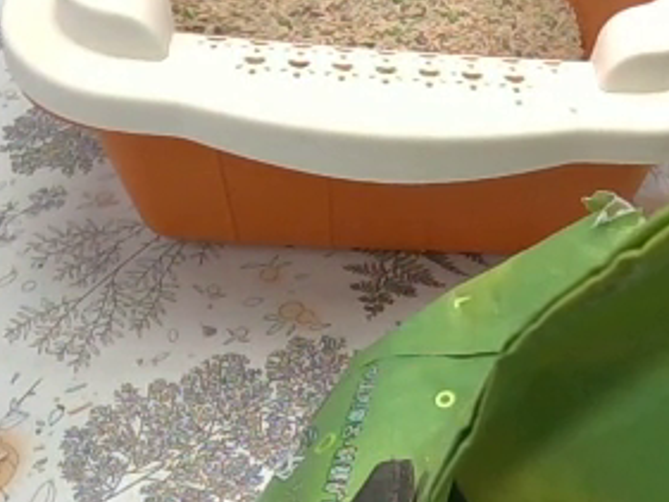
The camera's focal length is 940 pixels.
Could you check which is nearer to the camera, pixel (548, 462) or pixel (70, 86)?
[1] pixel (548, 462) [2] pixel (70, 86)
Answer: [1] pixel (548, 462)
What's the camera's distance to pixel (605, 89)?
[1] 0.731m [2] 3.262m [3] 0.346m [4] 1.545m
Answer: [3] 0.346m
Please tell me the depth of pixel (353, 277) as seen from the camera.
[1] 0.233m [2] 0.435m
Answer: [2] 0.435m
Determine whether pixel (213, 20) is positioned at a distance of less than 0.3m from the camera.
[1] Yes [2] No
Answer: [2] No
I want to know how far pixel (103, 446) is from pixel (213, 20).
[1] 2.083m [2] 1.036m [3] 0.256m [4] 0.515m
Answer: [3] 0.256m
Can you tell if pixel (103, 446) is closer to the camera than pixel (86, 177)?
[1] Yes [2] No
Answer: [1] Yes
Compute the norm of the vector from pixel (353, 277) to pixel (605, 89).
[1] 0.263m [2] 0.146m [3] 0.081m [4] 0.045m
Answer: [2] 0.146m
